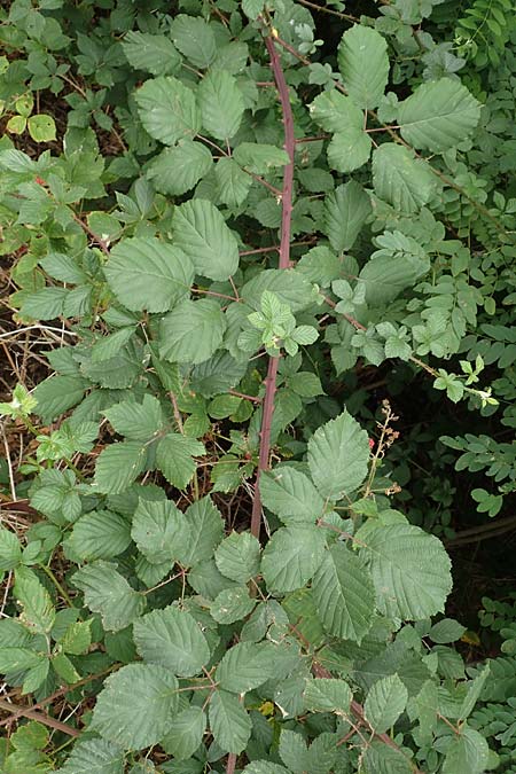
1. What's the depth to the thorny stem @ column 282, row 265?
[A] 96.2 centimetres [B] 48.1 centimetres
A
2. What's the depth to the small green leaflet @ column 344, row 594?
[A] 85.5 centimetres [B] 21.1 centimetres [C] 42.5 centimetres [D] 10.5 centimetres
A
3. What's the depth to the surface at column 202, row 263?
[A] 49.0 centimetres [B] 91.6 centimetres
B
